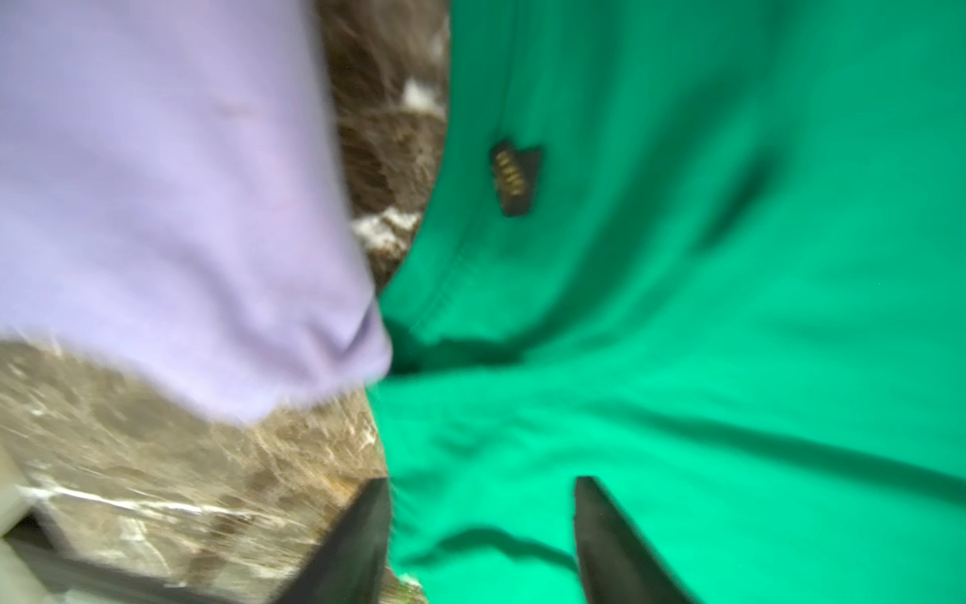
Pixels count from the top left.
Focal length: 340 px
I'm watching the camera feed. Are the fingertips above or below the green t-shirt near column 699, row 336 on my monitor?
Below.
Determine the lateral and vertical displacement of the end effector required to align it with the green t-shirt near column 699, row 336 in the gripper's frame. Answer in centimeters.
Right: 7.5 centimeters, up: 2.6 centimeters.
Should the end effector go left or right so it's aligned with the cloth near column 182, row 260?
Left.
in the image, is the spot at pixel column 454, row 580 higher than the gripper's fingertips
No.
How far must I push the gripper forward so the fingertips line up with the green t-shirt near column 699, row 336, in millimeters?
About 35 millimeters.
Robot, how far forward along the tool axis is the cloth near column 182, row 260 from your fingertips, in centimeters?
About 1.5 centimeters.
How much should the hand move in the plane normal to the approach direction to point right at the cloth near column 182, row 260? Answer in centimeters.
Left: 7.2 centimeters, up: 5.9 centimeters.
